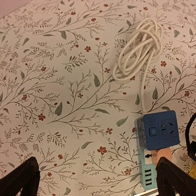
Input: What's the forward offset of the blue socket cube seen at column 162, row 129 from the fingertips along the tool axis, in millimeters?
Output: Looks like 99 millimeters.
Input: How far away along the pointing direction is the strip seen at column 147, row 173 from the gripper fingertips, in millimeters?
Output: Around 92 millimeters to go.
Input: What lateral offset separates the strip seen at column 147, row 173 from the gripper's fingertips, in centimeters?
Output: Probably 10.3 centimeters to the right.
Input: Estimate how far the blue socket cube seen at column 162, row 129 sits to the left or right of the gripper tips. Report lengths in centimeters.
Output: It's 10.3 centimeters to the right.
